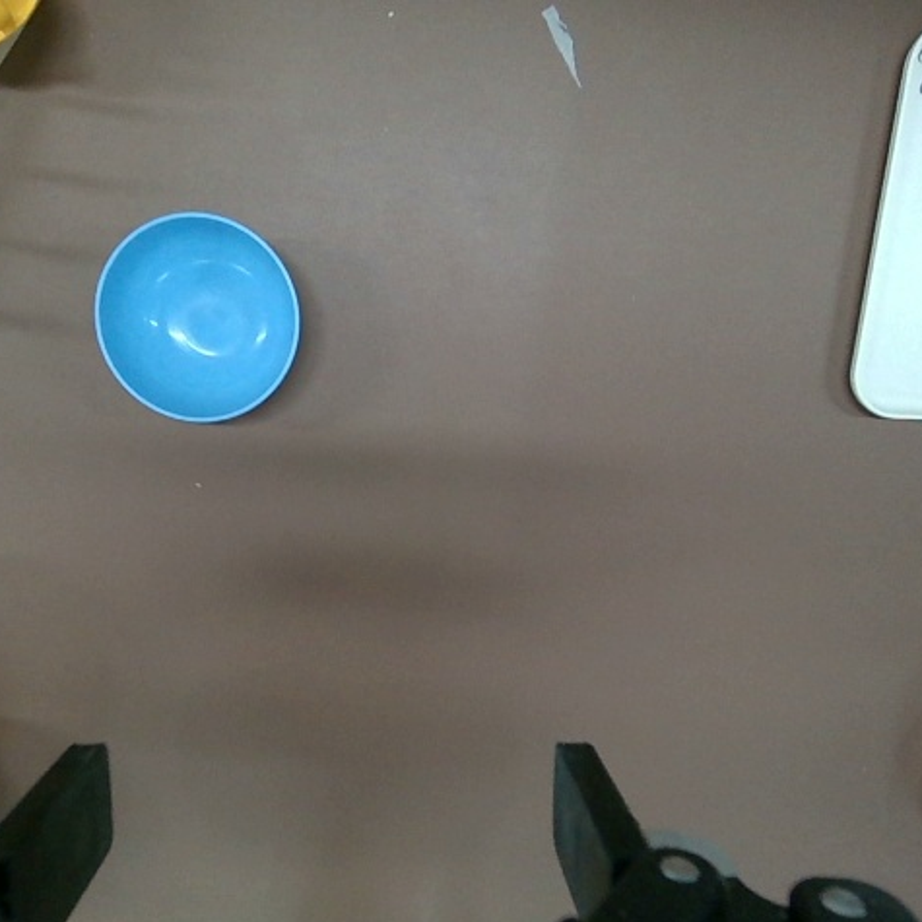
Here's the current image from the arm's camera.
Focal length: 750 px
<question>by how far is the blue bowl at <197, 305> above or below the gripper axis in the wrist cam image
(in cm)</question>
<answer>up 14.8 cm</answer>
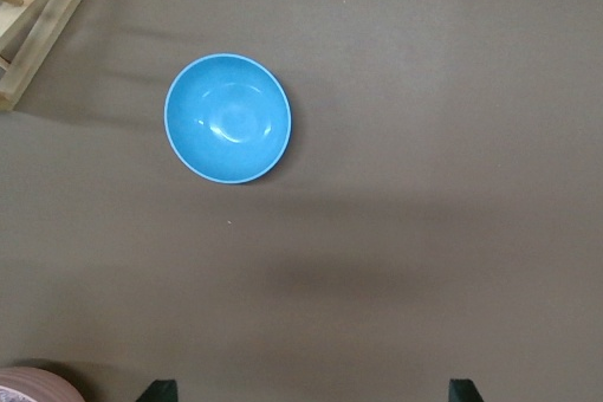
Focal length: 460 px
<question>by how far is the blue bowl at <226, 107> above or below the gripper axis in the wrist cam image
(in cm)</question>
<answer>up 15.4 cm</answer>
